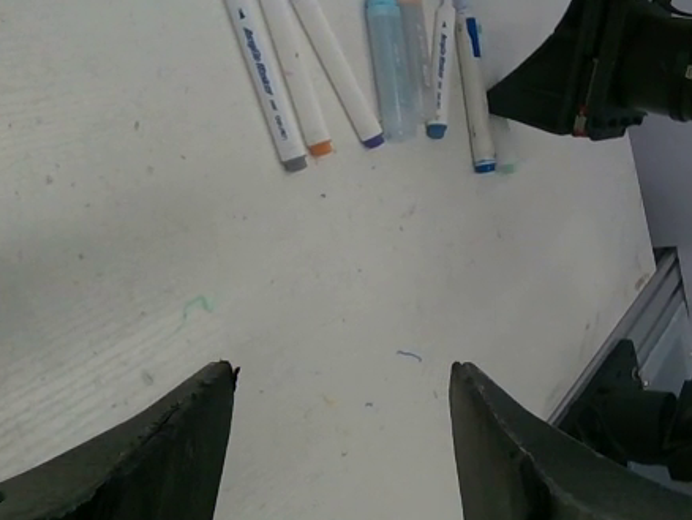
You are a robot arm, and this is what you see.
* **farther target (the spot at pixel 591,476, the spot at pixel 327,135):** The spot at pixel 327,135
* **the spot at pixel 259,482 depth estimate:** 29.7 centimeters
* **the spot at pixel 683,41 vs the spot at pixel 117,146 closest:** The spot at pixel 117,146
